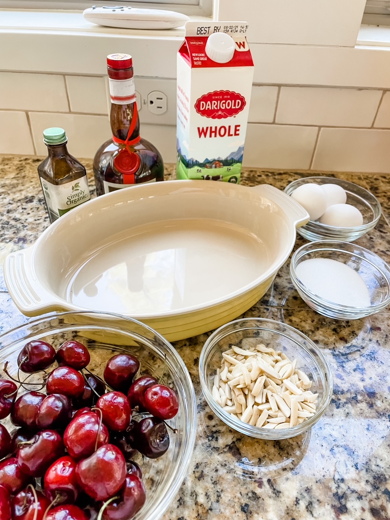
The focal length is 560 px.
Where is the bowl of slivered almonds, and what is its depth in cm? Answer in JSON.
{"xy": [265, 378], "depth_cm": 52.6}
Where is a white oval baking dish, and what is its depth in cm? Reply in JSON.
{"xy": [160, 255], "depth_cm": 67.0}
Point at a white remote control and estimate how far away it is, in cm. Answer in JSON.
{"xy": [135, 18], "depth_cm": 72.8}
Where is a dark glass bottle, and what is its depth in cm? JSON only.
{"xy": [126, 136], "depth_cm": 66.4}
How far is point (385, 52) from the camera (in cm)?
71.7
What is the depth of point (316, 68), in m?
0.728
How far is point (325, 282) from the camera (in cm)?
62.7
